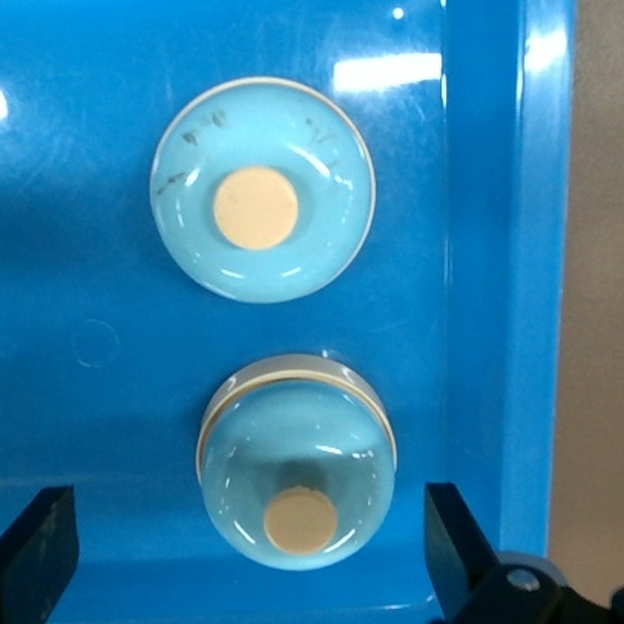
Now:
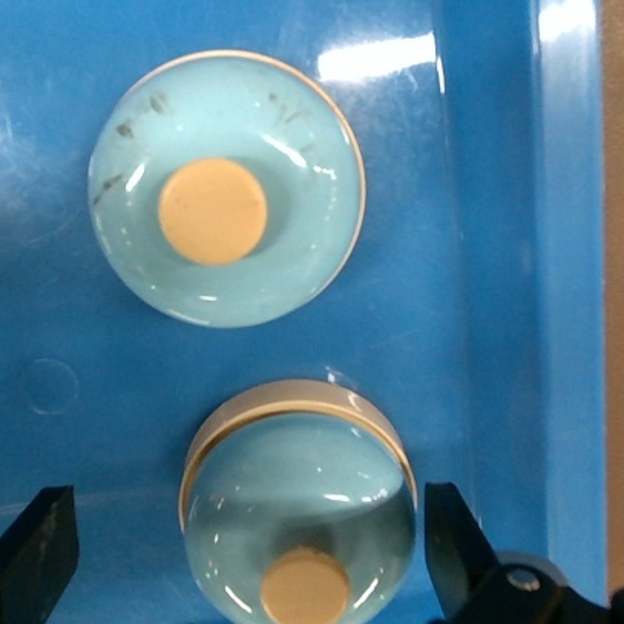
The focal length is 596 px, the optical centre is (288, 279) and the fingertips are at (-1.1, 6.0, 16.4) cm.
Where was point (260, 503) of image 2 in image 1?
[268, 450]
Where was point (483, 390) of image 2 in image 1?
[458, 377]
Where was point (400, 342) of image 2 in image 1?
[392, 330]
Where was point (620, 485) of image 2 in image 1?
[568, 470]
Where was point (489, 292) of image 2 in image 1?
[468, 294]
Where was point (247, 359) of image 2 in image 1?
[263, 334]
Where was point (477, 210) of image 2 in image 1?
[464, 226]
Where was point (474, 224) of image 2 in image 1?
[461, 237]
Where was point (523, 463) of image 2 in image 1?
[486, 438]
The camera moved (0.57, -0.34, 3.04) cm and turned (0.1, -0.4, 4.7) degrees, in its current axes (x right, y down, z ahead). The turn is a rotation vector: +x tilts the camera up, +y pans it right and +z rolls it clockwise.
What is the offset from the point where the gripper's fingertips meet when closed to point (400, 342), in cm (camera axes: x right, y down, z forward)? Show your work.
Same point in image 1: (392, 330)
Lens distortion: small
Without the rotation = (392, 330) rotated by (-0.1, 0.4, -4.7) degrees = (400, 322)
Shift in y = 322 - 342 = -20 px
Pixels from centre = 322 - 279 = 43 px
Depth = (focal length * move down - pixels from centre * move ahead) / shift = (596 * (-0.34) - 43 * 3.04) / (-20) = (-202.64 - 130.72) / (-20) = -333.36 / (-20) = 16.7 cm
Right of the camera = (x - centre x) * depth / focal length = (400 - 288) * 16.7 / 596 = 3.1 cm
Down from the camera = (y - centre y) * depth / focal length = (342 - 279) * 16.7 / 596 = 1.8 cm
Offset = (right, down, depth) - fingertips = (3.1, 1.8, 16.7) - (-1.1, 6.0, 16.4) = (4.2, -4.2, 0.3) cm
Between the fingers? no
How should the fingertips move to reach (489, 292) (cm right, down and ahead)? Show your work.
Same point in image 1: (468, 294)
Lens distortion: small, but the point shifts too little to triangulate reliably
Depth: about 14.6 cm
Right of the camera = (x - centre x) * depth / focal length = (489 - 288) * 14.6 / 596 = 4.9 cm
Down from the camera = (y - centre y) * depth / focal length = (292 - 279) * 14.6 / 596 = 0.3 cm
Offset = (right, down, depth) - fingertips = (4.9, 0.3, 14.6) - (-1.1, 6.0, 16.4) = (6.0, -5.7, -1.8) cm
Between the fingers? no
